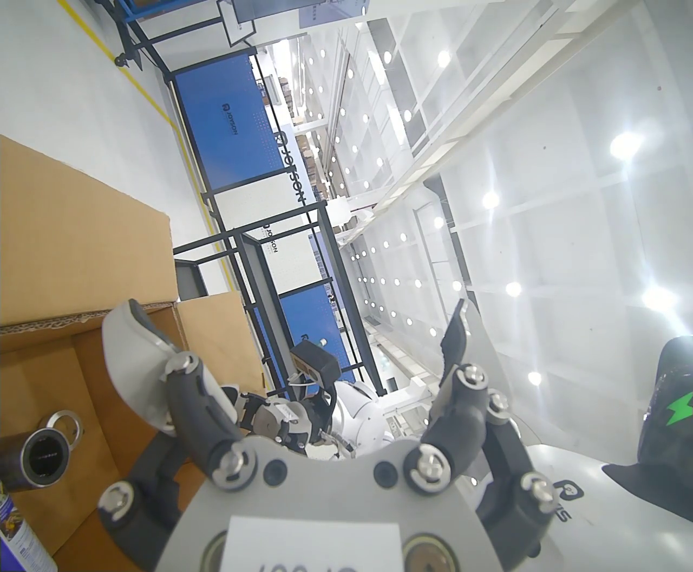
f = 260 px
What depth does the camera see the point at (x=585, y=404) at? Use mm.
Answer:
3860 mm
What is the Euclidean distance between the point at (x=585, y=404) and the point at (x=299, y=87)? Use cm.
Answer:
710.8 cm
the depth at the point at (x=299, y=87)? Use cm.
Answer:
439.8 cm
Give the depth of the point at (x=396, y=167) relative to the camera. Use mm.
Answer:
5088 mm
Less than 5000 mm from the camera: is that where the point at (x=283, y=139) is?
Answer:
yes
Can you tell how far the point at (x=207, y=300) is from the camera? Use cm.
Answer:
39.8 cm
